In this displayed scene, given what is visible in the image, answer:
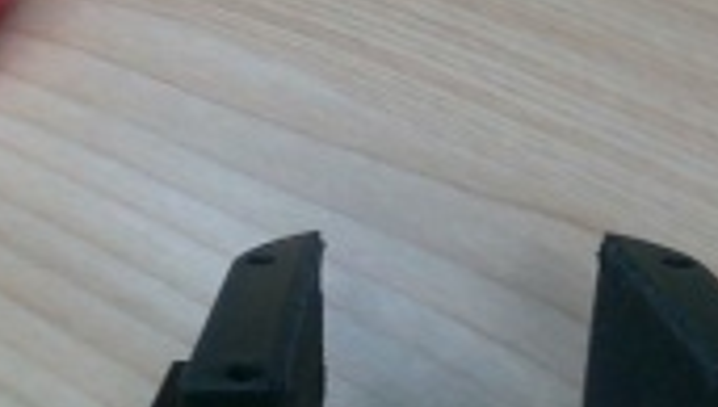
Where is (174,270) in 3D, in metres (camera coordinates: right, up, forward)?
(-0.027, -0.010, 0.132)

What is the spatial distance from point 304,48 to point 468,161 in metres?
0.035

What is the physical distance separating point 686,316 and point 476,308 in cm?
5.0

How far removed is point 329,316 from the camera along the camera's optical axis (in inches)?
4.97

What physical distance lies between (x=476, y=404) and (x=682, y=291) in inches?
1.66

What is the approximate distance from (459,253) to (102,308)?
0.051 meters

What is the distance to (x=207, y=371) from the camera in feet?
0.237

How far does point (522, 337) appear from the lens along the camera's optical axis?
123 mm

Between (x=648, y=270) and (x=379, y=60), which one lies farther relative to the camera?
(x=379, y=60)

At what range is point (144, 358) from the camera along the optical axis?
124 millimetres

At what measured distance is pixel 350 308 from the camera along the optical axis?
12.7cm

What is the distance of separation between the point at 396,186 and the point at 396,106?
0.051 ft

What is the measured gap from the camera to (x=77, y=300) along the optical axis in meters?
0.130

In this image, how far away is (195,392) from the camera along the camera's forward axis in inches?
2.76

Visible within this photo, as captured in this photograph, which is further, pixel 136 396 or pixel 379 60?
pixel 379 60

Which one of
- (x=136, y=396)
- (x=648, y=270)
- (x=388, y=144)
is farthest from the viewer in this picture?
(x=388, y=144)

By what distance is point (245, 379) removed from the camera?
2.89 inches

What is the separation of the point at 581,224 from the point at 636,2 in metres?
0.047

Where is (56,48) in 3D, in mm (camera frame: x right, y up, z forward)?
(-51, 26, 158)

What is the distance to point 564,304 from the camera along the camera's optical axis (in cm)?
12.6

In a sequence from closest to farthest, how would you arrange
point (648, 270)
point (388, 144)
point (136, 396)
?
point (648, 270), point (136, 396), point (388, 144)

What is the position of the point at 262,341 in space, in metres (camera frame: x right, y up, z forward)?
(-0.008, -0.012, 0.077)

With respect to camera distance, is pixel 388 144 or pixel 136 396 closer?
pixel 136 396
